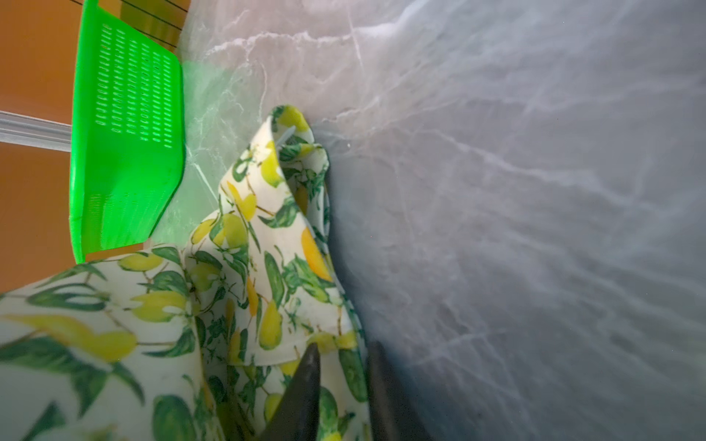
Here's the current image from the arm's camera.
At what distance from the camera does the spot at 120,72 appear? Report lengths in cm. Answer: 27.0 cm
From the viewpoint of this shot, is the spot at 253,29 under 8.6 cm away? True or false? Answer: false
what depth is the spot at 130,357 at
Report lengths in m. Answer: 0.079 m
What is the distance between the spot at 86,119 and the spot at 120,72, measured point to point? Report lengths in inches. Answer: 3.0 in
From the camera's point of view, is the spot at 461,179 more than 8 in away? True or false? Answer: false
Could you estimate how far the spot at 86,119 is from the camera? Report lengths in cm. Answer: 23.0 cm
